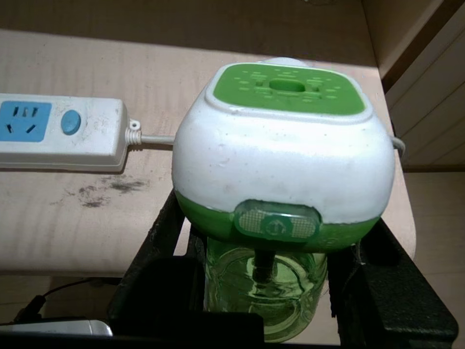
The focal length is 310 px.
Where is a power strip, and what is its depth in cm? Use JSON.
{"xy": [25, 128], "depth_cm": 22.2}
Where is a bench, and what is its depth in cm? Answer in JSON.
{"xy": [1, 228], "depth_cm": 21.9}
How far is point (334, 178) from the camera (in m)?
0.073
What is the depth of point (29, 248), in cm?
21.7
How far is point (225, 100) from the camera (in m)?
0.081
